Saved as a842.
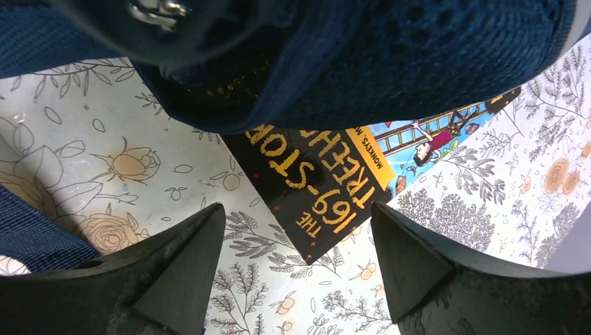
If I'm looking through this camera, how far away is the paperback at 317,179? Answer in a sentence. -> The paperback at 317,179 lies at roughly 6.3 inches from the camera.
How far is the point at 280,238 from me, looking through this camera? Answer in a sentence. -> The range from the camera to the point at 280,238 is 7.3 inches.
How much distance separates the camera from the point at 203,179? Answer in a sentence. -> The point at 203,179 lies at roughly 6.1 inches from the camera.
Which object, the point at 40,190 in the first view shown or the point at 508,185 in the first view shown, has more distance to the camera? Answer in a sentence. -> Comparing the point at 40,190 in the first view shown with the point at 508,185 in the first view shown, the object at greater depth is the point at 508,185 in the first view shown.
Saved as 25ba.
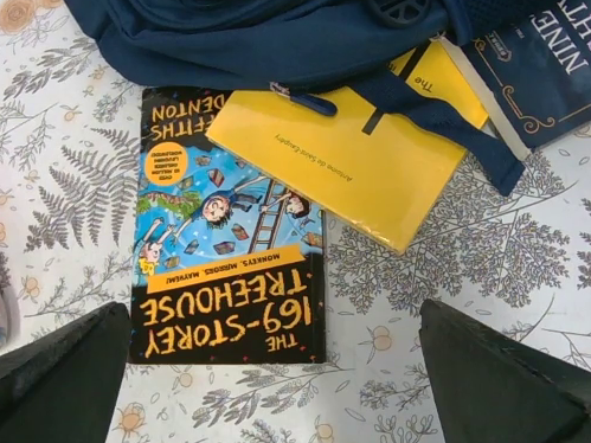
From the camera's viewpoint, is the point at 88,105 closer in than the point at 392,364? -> no
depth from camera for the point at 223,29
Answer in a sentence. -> The camera is separated from the point at 223,29 by 12.8 inches.
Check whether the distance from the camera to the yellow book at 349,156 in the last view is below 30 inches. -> yes
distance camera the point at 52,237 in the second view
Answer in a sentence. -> In camera coordinates, the point at 52,237 in the second view has a depth of 15.4 inches.
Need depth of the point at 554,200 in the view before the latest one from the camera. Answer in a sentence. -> The point at 554,200 in the view before the latest one has a depth from the camera of 13.0 inches.
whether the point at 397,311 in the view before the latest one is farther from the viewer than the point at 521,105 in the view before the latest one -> no
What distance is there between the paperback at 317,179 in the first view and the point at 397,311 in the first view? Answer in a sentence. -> The distance from the paperback at 317,179 in the first view to the point at 397,311 in the first view is 2.9 inches.
